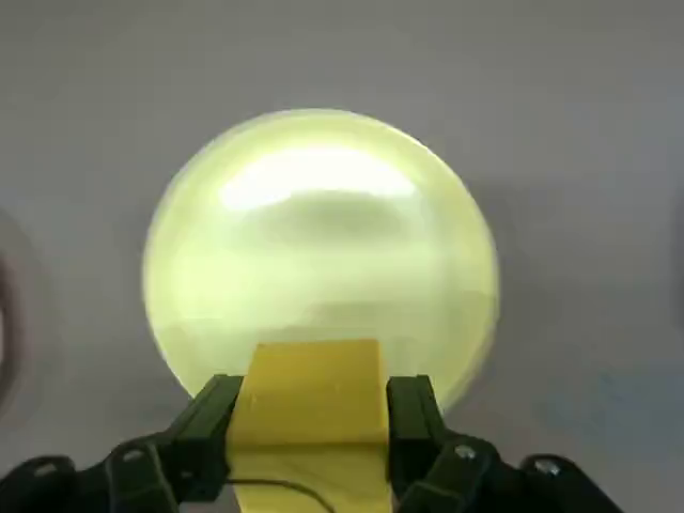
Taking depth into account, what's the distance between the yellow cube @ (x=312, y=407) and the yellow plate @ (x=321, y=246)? 12.2 centimeters.
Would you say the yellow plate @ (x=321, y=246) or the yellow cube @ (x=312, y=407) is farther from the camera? The yellow plate.
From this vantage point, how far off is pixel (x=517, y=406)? 25.0 centimeters.
